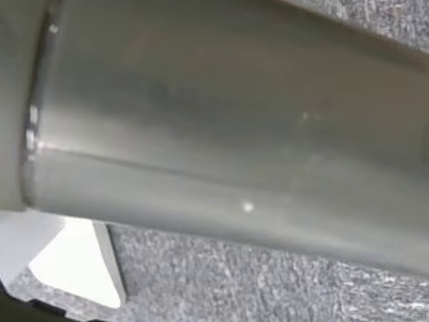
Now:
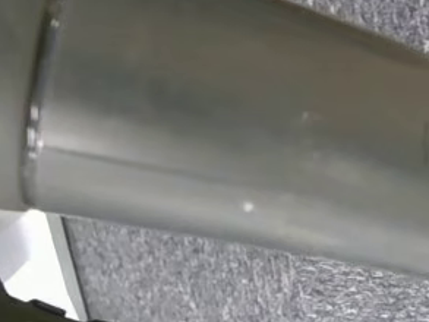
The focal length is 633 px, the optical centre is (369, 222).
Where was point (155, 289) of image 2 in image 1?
[190, 256]
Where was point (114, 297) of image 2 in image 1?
[149, 265]
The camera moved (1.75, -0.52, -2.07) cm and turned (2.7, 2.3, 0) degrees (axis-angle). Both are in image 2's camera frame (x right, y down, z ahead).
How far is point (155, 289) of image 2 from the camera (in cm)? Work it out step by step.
Same point in image 1: (190, 256)
Lens distortion: small
With the camera's turn undone = (190, 256) rotated by (-2.7, -2.3, 0) degrees = (162, 287)
Shift in x = 162 - 155 = 7 px, too small to triangulate
Depth ≈ 105.2 cm
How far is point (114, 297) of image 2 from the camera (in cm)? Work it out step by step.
Same point in image 1: (149, 265)
Lens distortion: small
With the camera's turn undone = (149, 265) rotated by (-2.7, -2.3, 0) degrees = (119, 296)
Shift in x = 119 - 114 = 5 px, too small to triangulate
Depth ≈ 110.8 cm
